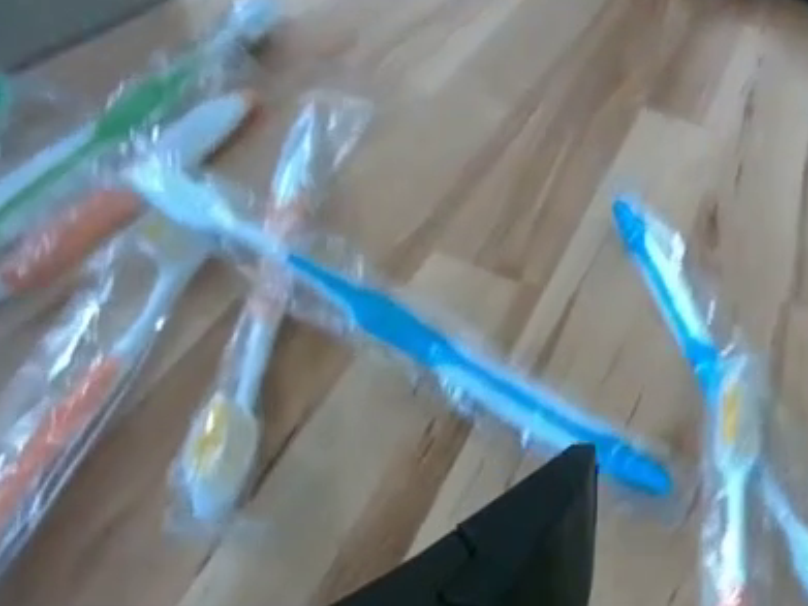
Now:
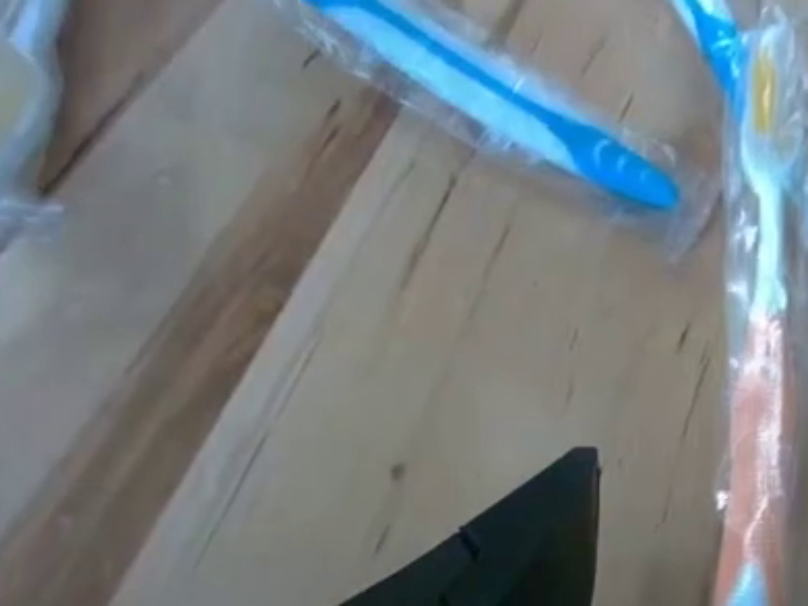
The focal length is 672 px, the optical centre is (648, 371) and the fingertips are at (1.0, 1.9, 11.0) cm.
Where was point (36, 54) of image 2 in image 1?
[250, 409]
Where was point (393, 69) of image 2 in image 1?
[467, 400]
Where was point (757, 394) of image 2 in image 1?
out of view
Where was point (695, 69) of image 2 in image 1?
[684, 377]
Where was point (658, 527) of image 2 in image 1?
out of view
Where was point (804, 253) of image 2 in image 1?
[761, 532]
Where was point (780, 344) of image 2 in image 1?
out of view
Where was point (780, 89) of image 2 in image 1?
[743, 409]
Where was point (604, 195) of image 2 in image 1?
[615, 487]
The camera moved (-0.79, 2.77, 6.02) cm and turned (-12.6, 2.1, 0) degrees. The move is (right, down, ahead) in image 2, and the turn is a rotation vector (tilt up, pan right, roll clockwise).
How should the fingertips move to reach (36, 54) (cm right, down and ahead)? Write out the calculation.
Same point in image 1: (250, 409)
Lens distortion: small
Corrected for the turn = (250, 409) rotated by (12.6, -2.1, 0) degrees = (211, 259)
Disparity in y = 259 - 54 = 205 px
Pixels from centre = 259 - 371 = -112 px
Depth = (focal length × move down - pixels from centre × move ahead) / disparity = (672 × 2.77 - (-112) × 6.02) / 205 = (1861.44 - (-674.24)) / 205 = 2535.68 / 205 = 12.4 cm
Right of the camera ≈ -11.5 cm
Down from the camera ≈ -5.9 cm
From the fingertips = (right, down, depth) - fingertips = (-11.5, -5.9, 12.4) - (1.0, 1.9, 11.0) = (-12.5, -7.8, 1.4) cm
Would closing now pinch that exact spot? no
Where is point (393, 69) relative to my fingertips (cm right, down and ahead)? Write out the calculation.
Same point in image 1: (467, 400)
Lens distortion: small
Corrected for the turn = (467, 400) rotated by (12.6, -2.1, 0) degrees = (437, 250)
Disparity in y = 250 - 69 = 181 px
Pixels from centre = 250 - 371 = -121 px
Depth = (focal length × move down - pixels from centre × move ahead) / disparity = (672 × 2.77 - (-121) × 6.02) / 181 = (1861.44 - (-728.42)) / 181 = 2589.86 / 181 = 14.3 cm
Right of the camera = (x - centre x) × depth / focal length = (393 - 648) × 14.3 / 672 = -5.4 cm
Down from the camera = (y - centre y) × depth / focal length = (69 - 371) × 14.3 / 672 = -6.4 cm
From the fingertips = (right, down, depth) - fingertips = (-5.4, -6.4, 14.3) - (1.0, 1.9, 11.0) = (-6.4, -8.3, 3.3) cm
Would closing now pinch that exact spot? no
